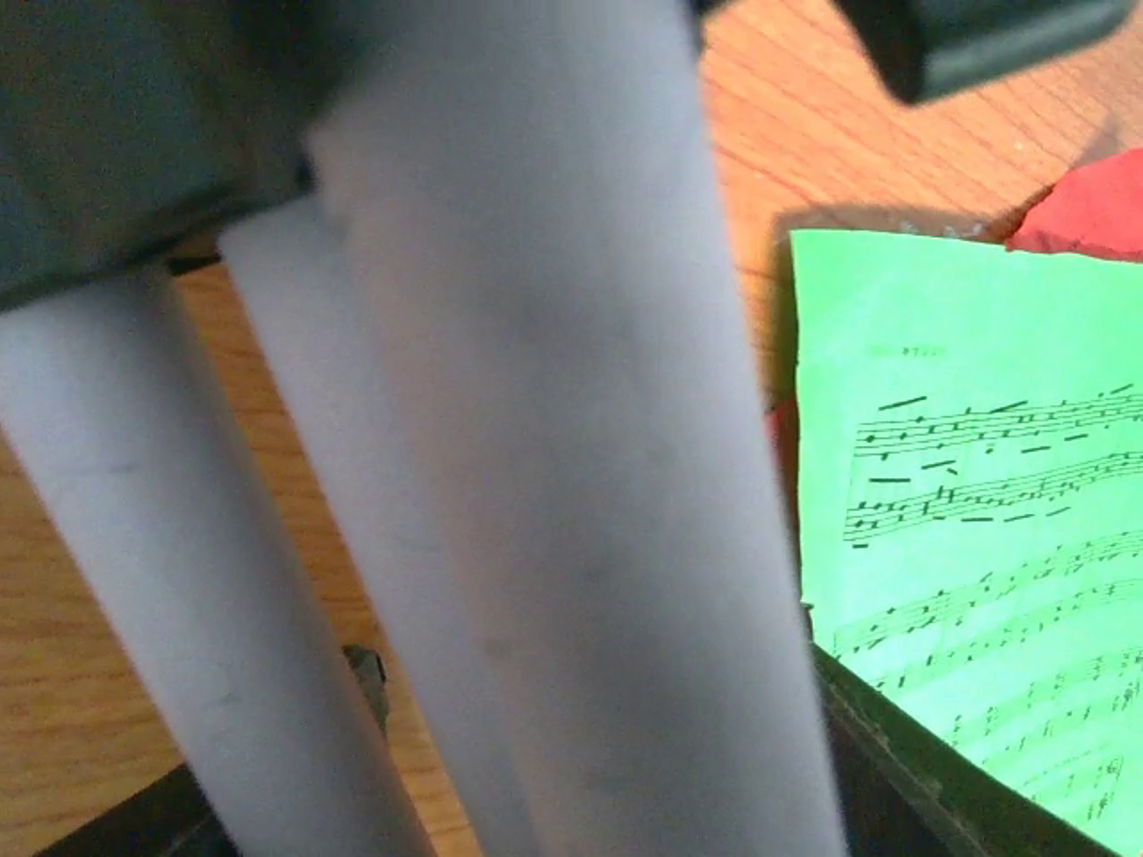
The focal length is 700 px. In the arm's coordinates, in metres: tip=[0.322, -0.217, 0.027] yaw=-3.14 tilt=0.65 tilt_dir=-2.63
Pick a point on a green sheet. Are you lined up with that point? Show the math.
Green sheet: at (970, 374)
Where the gripper would land if lowered vertically: (517, 643)
Error right in the image ~ 0.108 m
Error up in the image ~ 0.039 m
Image right, in the arm's axes = (cos(yaw), sin(yaw)) = (cos(-3.14), sin(-3.14)) = (-1.000, -0.002)
Image up, in the arm's axes = (-sin(yaw), cos(yaw)) = (0.002, -1.000)
Move = error right * image right + error up * image up = 0.108 * (-1.000, -0.002) + 0.039 * (0.002, -1.000) = (-0.108, -0.039) m
New position = tip + move = (0.322, -0.217) + (-0.108, -0.039) = (0.214, -0.256) m
Distance to move = sqrt((-0.108)**2 + (-0.039)**2) = 0.115 m
Lined up (within 0.02 m)? 0.115 >= 0.02, so no
